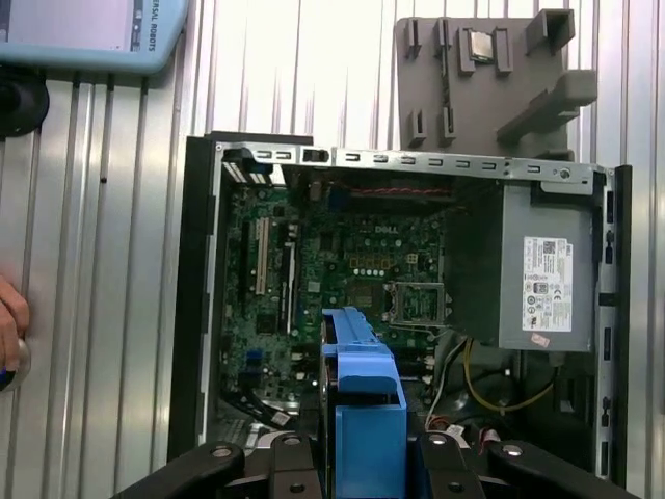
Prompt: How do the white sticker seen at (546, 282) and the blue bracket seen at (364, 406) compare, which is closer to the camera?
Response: blue bracket

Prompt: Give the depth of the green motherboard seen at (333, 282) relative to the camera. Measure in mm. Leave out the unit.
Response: 473

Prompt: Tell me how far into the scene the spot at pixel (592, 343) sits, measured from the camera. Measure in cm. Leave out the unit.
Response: 33.7

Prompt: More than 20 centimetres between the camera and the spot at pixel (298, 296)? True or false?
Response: True.

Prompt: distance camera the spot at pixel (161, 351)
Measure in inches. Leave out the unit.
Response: 18.9

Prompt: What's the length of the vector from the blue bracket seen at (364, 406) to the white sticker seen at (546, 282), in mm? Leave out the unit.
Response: 276

